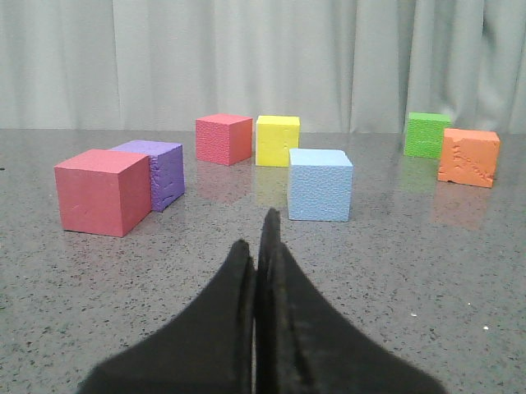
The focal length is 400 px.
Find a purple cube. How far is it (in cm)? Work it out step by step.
Location: (156, 171)
Endpoints: (142, 140), (180, 196)
Size in pixels = sqrt((180 - 142)**2 + (196 - 140)**2) = 68 px
True size ~ 7.4 cm
Distance from the camera = focal length * true size / size in pixels = 400 * 7.4 / 68 = 43.5 cm
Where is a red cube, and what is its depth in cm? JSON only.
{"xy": [103, 190], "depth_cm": 34.8}
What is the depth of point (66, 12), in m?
0.697
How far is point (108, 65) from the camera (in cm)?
73.0
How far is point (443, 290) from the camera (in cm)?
29.5
